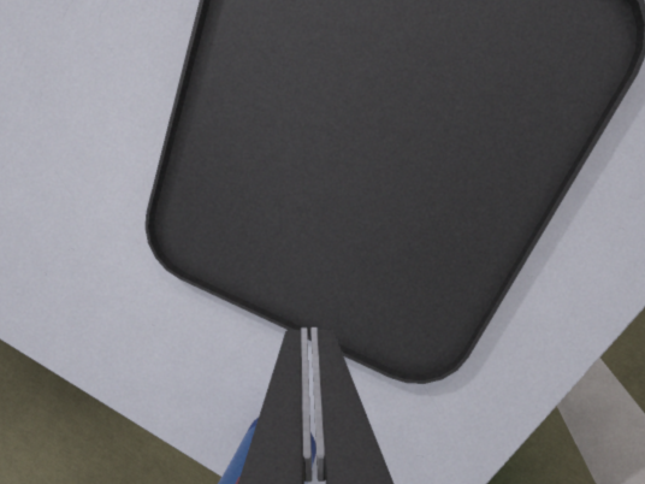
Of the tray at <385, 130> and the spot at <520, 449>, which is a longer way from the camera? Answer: The spot at <520, 449>.
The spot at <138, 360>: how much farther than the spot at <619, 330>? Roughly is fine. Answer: About 9cm.
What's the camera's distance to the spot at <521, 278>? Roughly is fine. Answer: About 33cm.
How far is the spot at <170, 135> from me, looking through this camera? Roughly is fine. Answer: About 34cm.
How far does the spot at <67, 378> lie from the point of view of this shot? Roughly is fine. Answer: About 43cm.
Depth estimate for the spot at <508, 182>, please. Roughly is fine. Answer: About 31cm.
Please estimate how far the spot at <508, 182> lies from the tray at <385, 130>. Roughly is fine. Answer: About 9cm.
